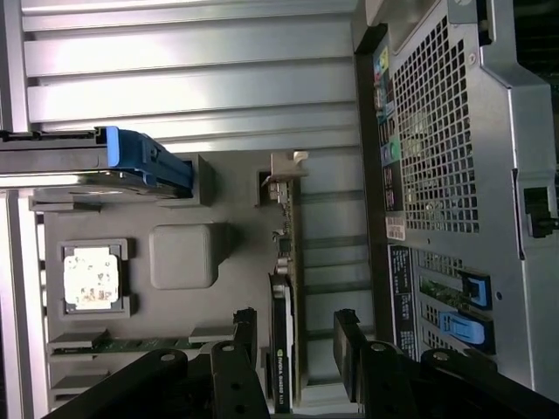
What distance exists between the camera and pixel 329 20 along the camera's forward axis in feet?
0.975

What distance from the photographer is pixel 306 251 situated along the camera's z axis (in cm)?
30.1

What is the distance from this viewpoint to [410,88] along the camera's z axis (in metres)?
0.219

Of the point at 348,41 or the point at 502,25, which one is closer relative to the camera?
the point at 502,25

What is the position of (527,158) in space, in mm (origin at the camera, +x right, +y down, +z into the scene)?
(96, -21, 132)

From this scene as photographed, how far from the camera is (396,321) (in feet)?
0.933

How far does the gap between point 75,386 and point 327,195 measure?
0.840 feet

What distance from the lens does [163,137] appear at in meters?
0.298

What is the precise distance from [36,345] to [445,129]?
0.359m

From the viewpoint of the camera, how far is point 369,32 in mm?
253

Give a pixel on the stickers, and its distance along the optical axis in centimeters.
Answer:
(390,148), 26.1 centimeters

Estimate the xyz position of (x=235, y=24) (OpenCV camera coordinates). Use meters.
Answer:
(-0.038, -0.164, 0.296)

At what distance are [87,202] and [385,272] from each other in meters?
0.246

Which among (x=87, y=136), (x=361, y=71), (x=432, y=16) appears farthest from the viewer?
(x=361, y=71)

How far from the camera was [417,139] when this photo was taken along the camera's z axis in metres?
0.218

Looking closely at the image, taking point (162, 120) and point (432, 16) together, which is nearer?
point (432, 16)

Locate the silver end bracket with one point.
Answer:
(284, 167)

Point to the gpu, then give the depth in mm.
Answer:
[281,350], 219 mm

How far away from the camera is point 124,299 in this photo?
280 mm

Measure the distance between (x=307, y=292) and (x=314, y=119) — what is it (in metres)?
0.152
